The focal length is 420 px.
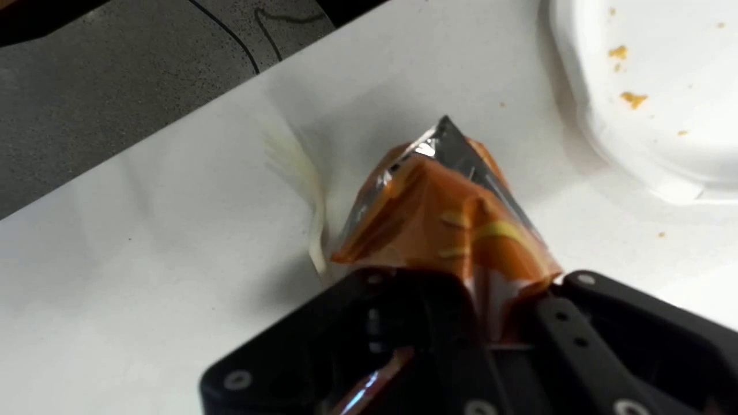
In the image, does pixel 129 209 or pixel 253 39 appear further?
pixel 253 39

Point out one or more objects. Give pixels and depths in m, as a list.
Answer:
- orange packet (432, 222): 0.121 m

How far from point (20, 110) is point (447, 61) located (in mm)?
1402

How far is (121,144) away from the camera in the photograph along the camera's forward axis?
1139 mm

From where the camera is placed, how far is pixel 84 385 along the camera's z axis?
0.717 ft

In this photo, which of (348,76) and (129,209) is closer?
(348,76)

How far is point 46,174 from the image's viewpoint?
46.34 inches

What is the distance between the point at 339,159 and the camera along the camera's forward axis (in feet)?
0.610

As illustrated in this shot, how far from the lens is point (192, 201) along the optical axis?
0.197 metres

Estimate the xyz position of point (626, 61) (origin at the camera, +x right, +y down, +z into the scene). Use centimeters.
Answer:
(10.0, -5.8, 16.7)

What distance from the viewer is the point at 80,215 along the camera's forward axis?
20.5cm

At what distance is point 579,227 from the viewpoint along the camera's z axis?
179mm

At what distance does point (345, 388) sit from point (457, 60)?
13.3cm

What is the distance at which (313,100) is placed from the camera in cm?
18.4

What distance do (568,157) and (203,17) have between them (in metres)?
1.101

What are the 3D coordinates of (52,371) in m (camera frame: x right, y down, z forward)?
(-0.166, 0.084, 0.220)

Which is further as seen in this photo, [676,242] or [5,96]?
[5,96]

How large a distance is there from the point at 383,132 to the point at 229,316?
114mm
